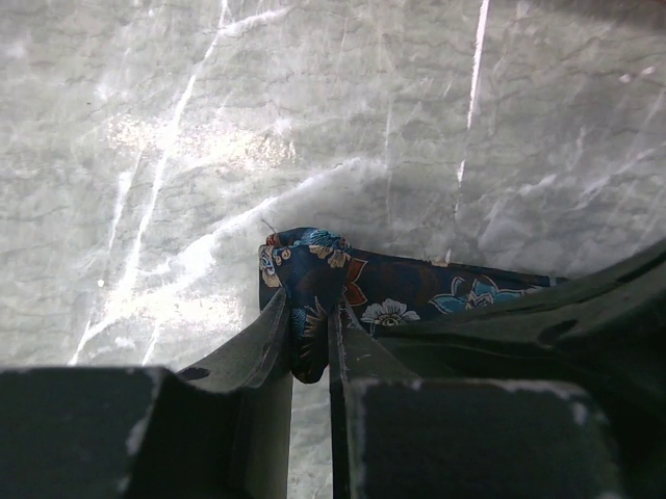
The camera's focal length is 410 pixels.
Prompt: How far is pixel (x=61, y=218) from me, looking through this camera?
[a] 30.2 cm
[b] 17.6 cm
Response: [b] 17.6 cm

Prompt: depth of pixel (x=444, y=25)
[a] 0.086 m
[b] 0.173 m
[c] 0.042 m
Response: [b] 0.173 m

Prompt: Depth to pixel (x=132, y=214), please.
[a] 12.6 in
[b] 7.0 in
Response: [b] 7.0 in

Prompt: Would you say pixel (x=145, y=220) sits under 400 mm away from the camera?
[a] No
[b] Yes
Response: [b] Yes

